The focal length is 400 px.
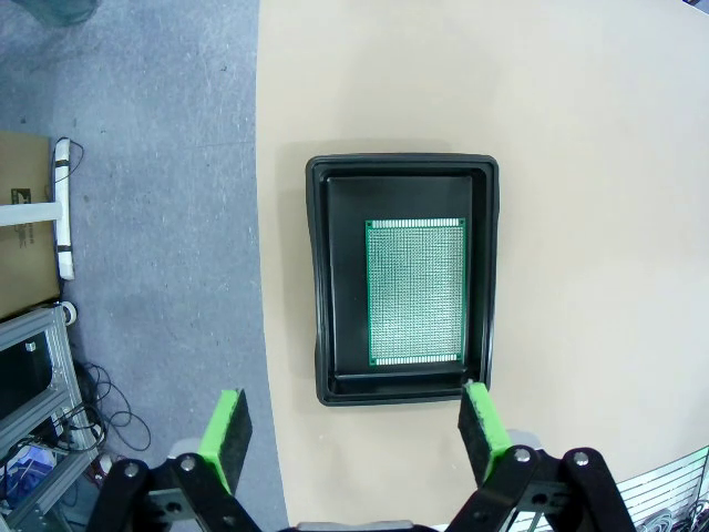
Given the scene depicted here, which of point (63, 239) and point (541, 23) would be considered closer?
point (541, 23)

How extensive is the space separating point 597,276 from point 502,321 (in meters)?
0.104

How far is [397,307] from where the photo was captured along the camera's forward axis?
1.044 ft

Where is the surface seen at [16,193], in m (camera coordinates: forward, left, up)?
(0.929, 1.084, 0.250)

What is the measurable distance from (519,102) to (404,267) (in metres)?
0.169

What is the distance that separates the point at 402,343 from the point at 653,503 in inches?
18.93

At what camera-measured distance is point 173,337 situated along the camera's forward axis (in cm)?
124.5

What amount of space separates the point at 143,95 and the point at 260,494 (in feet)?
4.959

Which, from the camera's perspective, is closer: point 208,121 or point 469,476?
point 469,476

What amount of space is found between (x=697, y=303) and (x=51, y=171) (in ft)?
5.587

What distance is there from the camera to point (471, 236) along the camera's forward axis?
1.006 ft

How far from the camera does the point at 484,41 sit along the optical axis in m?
0.284

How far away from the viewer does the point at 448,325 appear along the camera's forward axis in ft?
1.060

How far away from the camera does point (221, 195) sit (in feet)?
3.832

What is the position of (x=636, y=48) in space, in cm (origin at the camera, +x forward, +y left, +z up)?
(28.3, -28.2, 22.4)

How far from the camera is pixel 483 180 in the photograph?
0.913 feet

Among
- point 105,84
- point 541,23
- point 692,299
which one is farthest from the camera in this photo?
point 105,84

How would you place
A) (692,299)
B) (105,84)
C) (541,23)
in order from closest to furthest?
(541,23), (692,299), (105,84)

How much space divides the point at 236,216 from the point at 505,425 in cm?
102.6

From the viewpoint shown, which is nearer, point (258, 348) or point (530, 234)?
point (530, 234)

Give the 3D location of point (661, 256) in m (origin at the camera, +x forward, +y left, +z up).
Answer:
(0.321, -0.311, 0.015)

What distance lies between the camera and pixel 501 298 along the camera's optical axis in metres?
0.322

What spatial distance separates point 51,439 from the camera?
1102 mm
